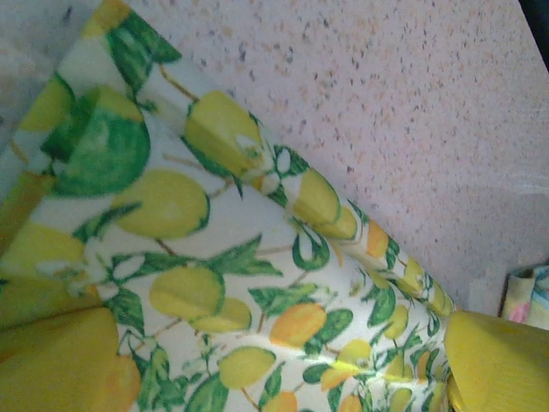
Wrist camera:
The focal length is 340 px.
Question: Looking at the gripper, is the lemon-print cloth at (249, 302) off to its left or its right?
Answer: left

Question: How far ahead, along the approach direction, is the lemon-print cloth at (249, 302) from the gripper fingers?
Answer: approximately 0.7 in

